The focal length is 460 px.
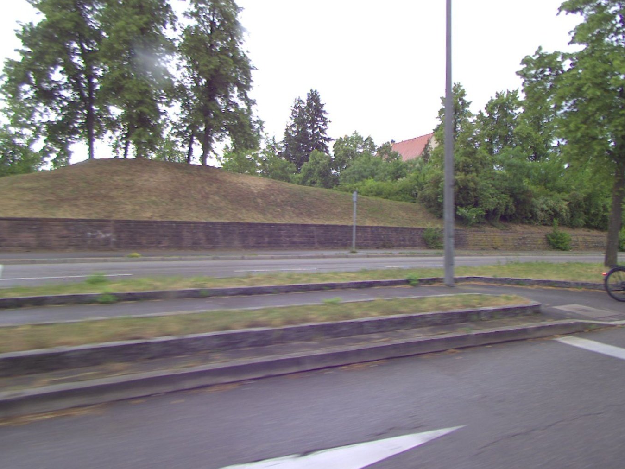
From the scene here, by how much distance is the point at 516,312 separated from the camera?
23.9ft

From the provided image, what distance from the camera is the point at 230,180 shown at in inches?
1062

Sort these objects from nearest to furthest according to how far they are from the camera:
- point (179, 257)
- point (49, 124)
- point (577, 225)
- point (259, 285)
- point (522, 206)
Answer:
point (259, 285)
point (179, 257)
point (49, 124)
point (522, 206)
point (577, 225)

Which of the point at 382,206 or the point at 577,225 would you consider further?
the point at 577,225

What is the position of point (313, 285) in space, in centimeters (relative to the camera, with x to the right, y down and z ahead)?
(1, 97, 903)

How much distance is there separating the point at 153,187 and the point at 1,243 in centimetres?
795

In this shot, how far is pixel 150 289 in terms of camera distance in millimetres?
7770

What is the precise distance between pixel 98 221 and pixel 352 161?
85.1 feet

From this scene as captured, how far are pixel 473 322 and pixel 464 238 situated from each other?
23903 mm

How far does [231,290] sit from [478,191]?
85.8 feet

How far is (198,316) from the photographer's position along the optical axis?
5.84 m

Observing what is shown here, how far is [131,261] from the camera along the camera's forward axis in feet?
49.3

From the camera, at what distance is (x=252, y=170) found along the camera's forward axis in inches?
1423

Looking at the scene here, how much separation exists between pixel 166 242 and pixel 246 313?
566 inches

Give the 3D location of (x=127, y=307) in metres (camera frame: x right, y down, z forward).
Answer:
(-2.90, 1.09, 7.05)

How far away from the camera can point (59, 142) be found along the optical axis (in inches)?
1011

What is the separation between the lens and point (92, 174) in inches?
888

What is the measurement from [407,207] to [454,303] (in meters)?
23.9

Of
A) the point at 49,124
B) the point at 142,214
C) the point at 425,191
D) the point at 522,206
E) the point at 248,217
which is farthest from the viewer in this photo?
the point at 522,206

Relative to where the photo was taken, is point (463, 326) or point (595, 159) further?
point (595, 159)

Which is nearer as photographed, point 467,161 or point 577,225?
point 467,161

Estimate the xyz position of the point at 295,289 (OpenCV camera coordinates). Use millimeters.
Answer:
(-327, 1014, 8784)

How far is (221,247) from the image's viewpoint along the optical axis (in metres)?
20.7
